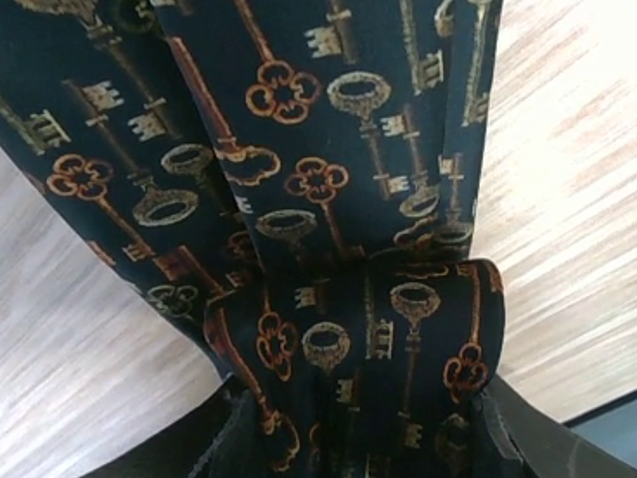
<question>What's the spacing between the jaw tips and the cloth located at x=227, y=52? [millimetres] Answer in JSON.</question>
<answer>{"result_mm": 84}</answer>
